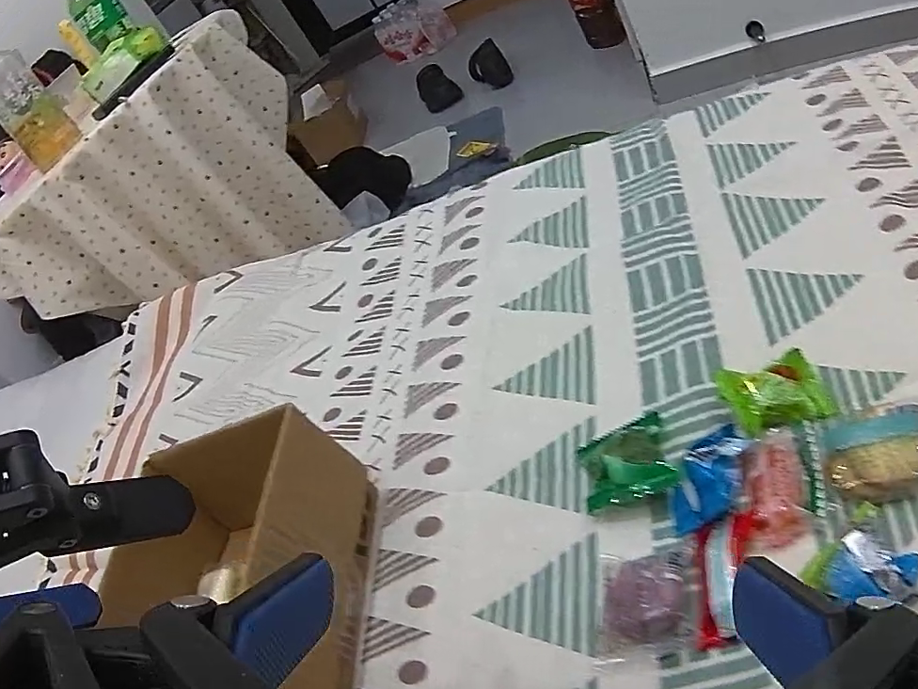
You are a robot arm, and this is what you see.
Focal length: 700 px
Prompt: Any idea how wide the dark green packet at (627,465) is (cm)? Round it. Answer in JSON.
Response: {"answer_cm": 4}

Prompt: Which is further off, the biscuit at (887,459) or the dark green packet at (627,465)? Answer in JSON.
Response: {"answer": "dark green packet"}

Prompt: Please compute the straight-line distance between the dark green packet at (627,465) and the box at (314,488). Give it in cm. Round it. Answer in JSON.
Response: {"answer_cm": 18}

